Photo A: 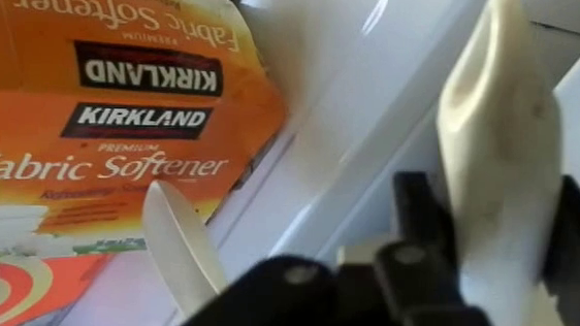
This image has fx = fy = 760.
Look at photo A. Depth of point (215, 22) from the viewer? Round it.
42 cm.
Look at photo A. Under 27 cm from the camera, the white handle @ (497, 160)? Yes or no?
Yes.
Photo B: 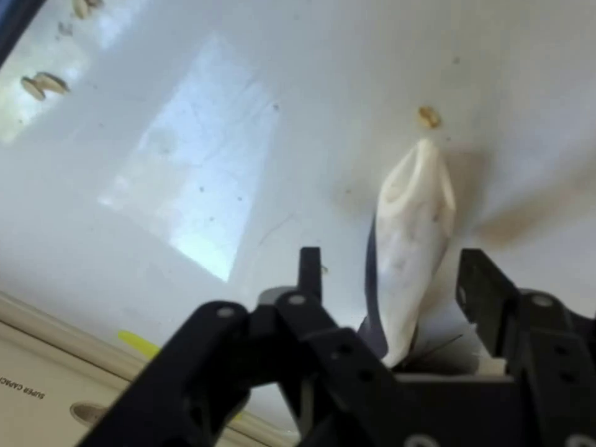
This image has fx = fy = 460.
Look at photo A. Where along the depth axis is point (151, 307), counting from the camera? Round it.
55 cm.
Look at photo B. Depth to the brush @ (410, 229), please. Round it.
15 cm.
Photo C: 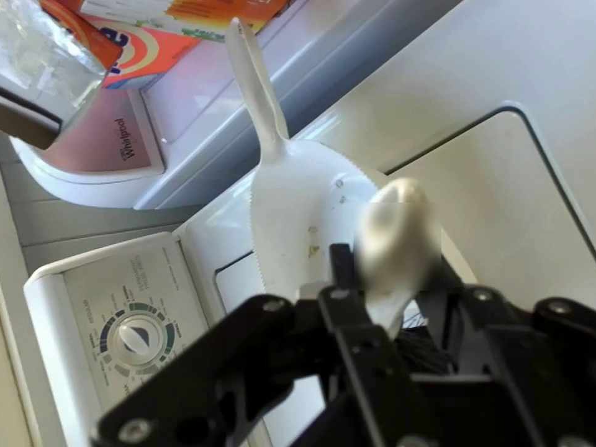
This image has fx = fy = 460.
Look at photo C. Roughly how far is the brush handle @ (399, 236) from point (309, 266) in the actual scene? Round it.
34 cm.
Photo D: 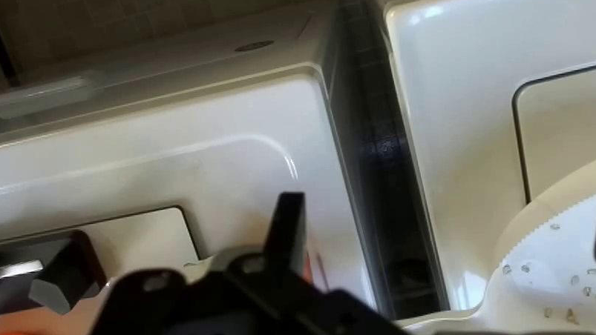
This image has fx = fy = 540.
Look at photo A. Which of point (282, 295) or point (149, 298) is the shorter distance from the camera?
Point (282, 295).
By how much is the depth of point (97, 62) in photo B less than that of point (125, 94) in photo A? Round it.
22 cm.
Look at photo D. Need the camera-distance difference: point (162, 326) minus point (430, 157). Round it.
-35 cm.
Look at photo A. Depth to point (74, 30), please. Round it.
35 cm.
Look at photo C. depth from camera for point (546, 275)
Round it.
33 cm.
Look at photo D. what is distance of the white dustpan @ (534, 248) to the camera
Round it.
47 cm.
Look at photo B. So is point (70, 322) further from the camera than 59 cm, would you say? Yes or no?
No.
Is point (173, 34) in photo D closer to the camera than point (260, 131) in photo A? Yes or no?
No.
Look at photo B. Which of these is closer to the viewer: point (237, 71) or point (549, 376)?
Point (549, 376).
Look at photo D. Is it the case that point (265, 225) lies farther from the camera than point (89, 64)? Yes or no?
No.
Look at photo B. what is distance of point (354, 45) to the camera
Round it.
12 cm.
